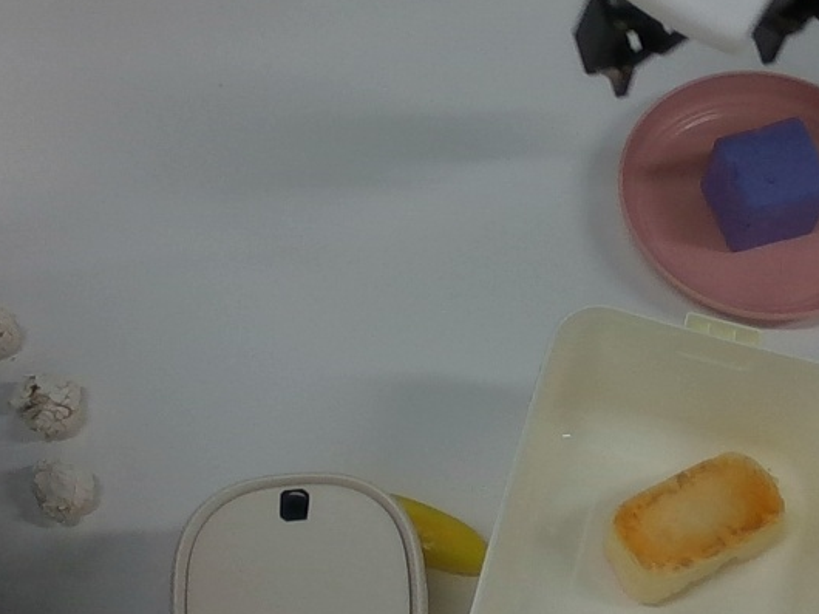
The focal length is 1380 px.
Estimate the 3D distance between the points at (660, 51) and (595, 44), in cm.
3.9
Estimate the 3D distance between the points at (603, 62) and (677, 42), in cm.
4.3
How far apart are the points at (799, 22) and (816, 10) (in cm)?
1.1
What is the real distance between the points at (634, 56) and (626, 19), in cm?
4.8
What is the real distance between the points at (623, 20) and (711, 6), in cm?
11.0
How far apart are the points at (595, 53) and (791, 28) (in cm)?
12.1
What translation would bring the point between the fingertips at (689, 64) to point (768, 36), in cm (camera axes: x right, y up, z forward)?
4.3, 1.2, -2.0
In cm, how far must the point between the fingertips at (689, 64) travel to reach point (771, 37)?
5.1
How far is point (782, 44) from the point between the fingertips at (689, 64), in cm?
5.5
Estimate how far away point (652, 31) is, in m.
0.77
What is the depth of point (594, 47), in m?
0.77
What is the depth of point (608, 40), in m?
0.76
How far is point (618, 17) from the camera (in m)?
0.73
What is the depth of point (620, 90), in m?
0.83
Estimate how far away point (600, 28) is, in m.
0.75
